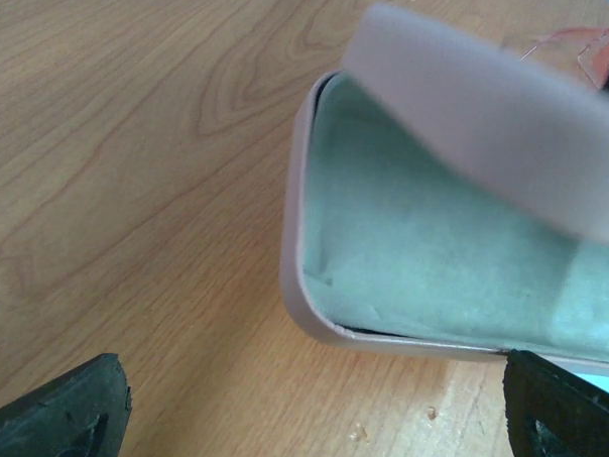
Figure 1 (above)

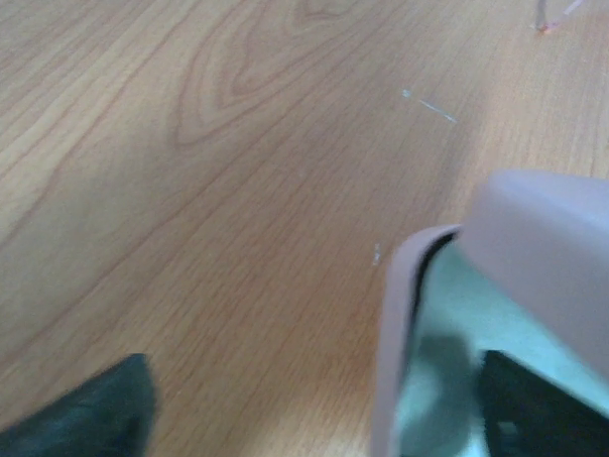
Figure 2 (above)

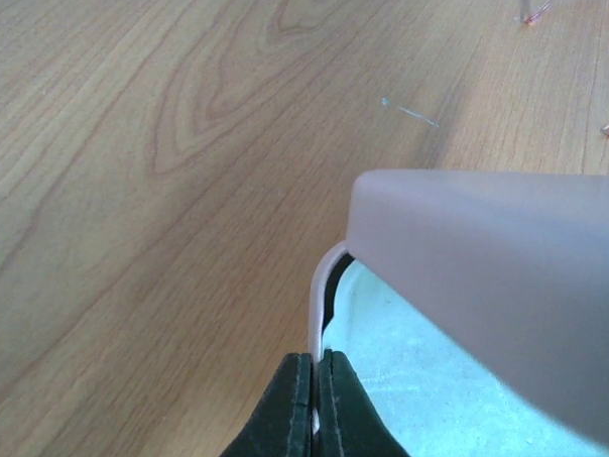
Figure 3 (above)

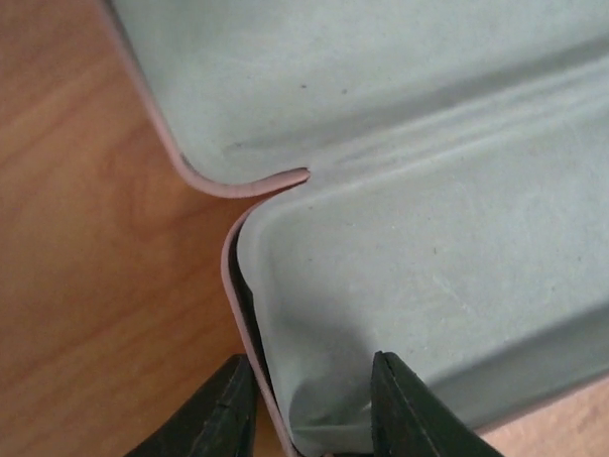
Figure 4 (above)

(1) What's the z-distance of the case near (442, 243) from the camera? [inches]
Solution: 4.1 inches from the camera.
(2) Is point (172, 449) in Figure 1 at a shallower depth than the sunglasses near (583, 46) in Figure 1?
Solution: Yes
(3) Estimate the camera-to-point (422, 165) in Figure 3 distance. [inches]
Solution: Estimated at 7.5 inches.
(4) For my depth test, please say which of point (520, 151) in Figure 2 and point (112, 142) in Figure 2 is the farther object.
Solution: Point (520, 151) in Figure 2 is further away.
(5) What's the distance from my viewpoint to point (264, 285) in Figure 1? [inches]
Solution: That's 6.3 inches.
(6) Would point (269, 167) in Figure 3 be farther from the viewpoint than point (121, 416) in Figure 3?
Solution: Yes
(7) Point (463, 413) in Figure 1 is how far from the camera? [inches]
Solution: The camera is 6.7 inches from point (463, 413) in Figure 1.
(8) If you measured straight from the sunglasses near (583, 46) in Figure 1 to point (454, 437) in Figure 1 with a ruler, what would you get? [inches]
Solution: Around 17.7 inches.
